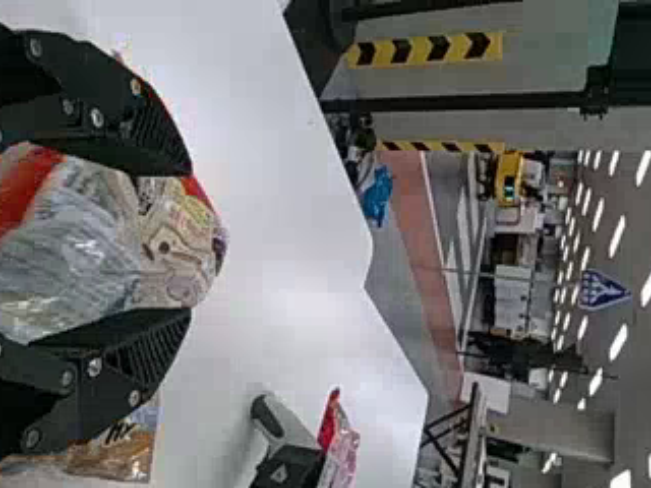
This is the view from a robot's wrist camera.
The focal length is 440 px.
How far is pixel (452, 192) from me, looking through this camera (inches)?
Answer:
222.8 in
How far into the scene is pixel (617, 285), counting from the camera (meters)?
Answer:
4.511 m
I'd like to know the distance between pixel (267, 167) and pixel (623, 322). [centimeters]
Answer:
861.9 cm
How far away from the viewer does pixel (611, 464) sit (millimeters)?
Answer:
6693 mm
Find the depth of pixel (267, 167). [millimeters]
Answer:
456 mm
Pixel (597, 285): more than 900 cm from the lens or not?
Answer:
No
